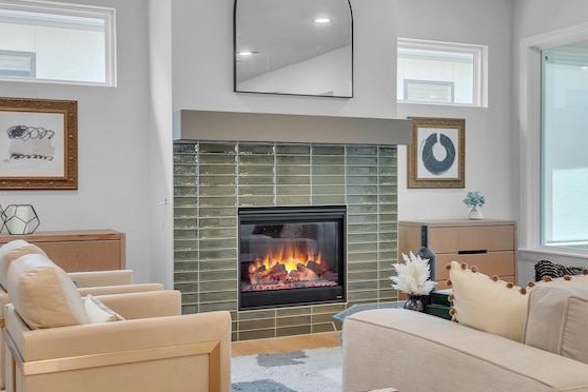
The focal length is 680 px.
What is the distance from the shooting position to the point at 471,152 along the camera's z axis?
646cm

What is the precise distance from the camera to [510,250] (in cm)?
608

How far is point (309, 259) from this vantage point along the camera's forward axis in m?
5.27

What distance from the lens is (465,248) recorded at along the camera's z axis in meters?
5.85

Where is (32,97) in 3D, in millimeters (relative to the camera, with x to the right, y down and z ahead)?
(-1948, -733, 5056)

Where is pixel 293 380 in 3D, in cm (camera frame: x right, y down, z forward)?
(0, 106, 390)

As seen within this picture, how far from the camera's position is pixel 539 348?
6.98ft

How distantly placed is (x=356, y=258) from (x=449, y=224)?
96 cm

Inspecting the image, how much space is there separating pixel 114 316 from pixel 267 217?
2.38 metres

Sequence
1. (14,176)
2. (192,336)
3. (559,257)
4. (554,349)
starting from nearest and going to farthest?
(554,349), (192,336), (14,176), (559,257)

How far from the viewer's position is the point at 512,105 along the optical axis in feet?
21.7

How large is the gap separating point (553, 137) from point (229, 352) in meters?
4.67

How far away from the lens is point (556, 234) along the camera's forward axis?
6.36m

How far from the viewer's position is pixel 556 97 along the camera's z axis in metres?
6.31

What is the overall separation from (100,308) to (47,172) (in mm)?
2566

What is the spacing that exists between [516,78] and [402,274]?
3.86m

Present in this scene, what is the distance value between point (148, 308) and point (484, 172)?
13.4 feet

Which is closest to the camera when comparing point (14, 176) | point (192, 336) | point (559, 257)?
point (192, 336)

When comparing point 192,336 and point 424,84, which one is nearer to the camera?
point 192,336

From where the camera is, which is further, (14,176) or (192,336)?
(14,176)

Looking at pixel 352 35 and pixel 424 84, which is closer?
pixel 352 35

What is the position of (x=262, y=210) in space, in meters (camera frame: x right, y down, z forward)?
(-0.23, 0.11, 5.03)

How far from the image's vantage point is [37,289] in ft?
7.77
